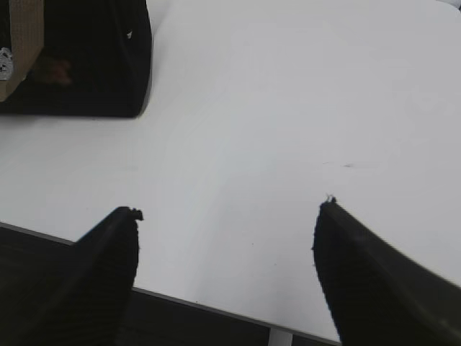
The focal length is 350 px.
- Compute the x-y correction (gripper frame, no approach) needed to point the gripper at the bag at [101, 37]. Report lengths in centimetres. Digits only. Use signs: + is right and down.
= (-11.1, -4.0)
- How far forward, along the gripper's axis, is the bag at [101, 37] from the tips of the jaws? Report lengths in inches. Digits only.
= 9.7
